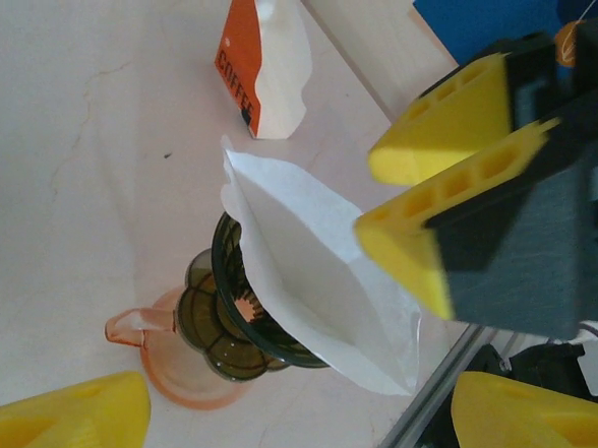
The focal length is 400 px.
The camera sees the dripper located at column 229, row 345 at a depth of 253 millimeters.
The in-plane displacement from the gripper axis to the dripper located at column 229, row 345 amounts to 44 millimeters to the left and 96 millimeters down.
